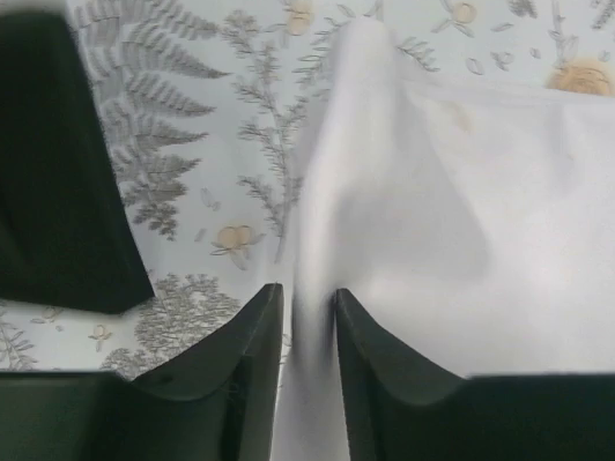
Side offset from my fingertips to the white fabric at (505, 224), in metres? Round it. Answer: right: 0.09
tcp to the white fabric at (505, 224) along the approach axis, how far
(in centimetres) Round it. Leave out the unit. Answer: 5
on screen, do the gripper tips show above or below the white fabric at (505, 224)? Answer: below
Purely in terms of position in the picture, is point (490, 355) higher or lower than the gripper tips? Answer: lower
